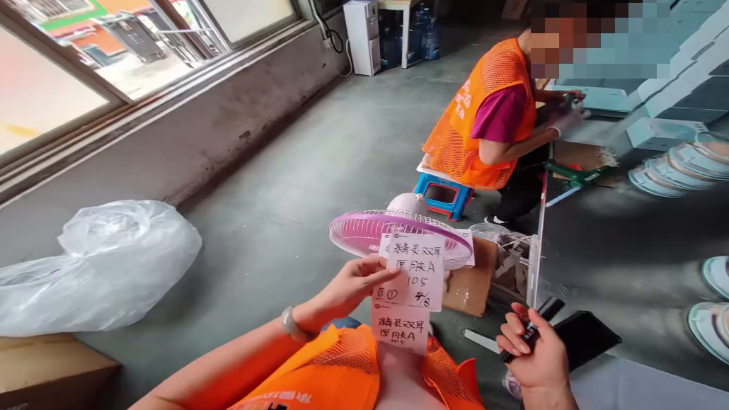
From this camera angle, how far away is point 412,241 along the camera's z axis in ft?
1.04

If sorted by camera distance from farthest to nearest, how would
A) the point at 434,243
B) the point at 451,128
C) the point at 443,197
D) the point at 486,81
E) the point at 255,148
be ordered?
the point at 255,148 > the point at 443,197 > the point at 451,128 > the point at 486,81 > the point at 434,243

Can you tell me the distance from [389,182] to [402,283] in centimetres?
150.3

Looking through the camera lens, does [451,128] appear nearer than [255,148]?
Yes

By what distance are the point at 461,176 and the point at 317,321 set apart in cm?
92.3

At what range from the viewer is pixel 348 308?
284 millimetres

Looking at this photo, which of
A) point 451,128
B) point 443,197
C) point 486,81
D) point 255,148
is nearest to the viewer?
point 486,81

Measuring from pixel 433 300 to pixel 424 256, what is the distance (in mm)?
74

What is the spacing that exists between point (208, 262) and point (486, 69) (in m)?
1.91

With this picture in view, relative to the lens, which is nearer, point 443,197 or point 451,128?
point 451,128

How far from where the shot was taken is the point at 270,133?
7.918 feet

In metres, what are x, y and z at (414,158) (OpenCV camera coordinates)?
(0.419, -0.497, 1.811)

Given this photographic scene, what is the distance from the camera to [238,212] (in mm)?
1895

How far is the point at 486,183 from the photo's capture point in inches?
38.58

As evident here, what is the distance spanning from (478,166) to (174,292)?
6.280 ft

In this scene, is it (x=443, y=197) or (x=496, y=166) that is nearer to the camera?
(x=496, y=166)

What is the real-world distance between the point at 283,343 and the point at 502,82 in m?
0.83

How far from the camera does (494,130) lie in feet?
2.05

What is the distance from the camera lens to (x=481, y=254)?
2.738 ft

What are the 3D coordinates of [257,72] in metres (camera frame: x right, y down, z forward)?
(-0.910, -1.523, 2.026)

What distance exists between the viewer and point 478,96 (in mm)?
621

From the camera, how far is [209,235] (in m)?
1.75

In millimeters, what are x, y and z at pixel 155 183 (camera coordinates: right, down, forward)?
(-1642, -221, 1893)
